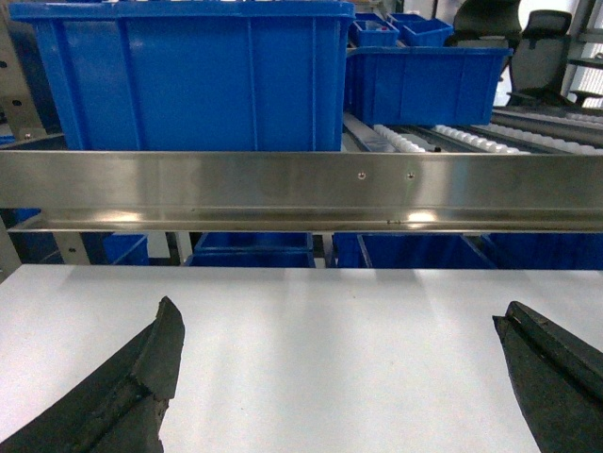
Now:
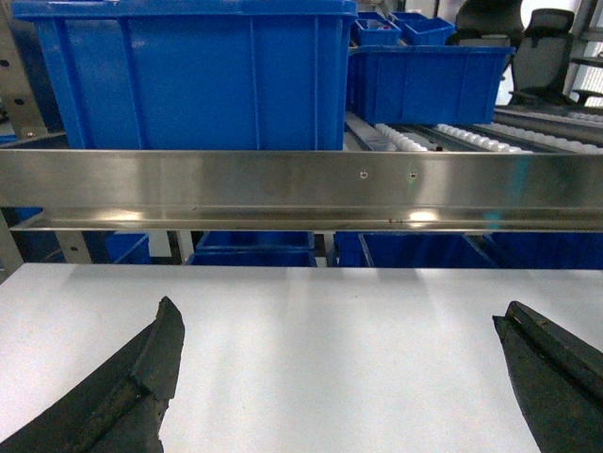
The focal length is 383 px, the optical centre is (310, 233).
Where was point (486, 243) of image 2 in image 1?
[484, 243]
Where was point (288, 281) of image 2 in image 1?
[287, 282]
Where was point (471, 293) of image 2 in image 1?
[469, 293]
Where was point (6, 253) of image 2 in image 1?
[4, 254]
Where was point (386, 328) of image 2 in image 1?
[385, 329]
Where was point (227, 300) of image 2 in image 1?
[225, 301]
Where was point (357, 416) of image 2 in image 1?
[355, 417]
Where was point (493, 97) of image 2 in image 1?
[491, 98]
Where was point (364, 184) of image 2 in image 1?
[362, 185]
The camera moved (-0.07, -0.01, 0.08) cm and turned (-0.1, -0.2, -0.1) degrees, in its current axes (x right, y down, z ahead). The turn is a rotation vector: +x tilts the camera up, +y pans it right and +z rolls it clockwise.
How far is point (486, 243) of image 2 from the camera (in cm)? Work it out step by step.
Same point in image 1: (484, 243)
Lens distortion: small
Corrected for the turn = (484, 243) rotated by (0.1, 0.2, 0.1) degrees = (486, 243)
Parallax in x = 486 - 486 = 0 px, too small to triangulate
Depth by eye: about 115.3 cm
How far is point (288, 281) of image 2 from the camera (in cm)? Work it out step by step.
Same point in image 1: (287, 282)
Lens distortion: small
Corrected for the turn = (287, 282) rotated by (0.1, 0.2, 0.1) degrees = (288, 281)
Parallax in x = 288 - 288 = 0 px, too small to triangulate
Depth by eye: about 52.2 cm
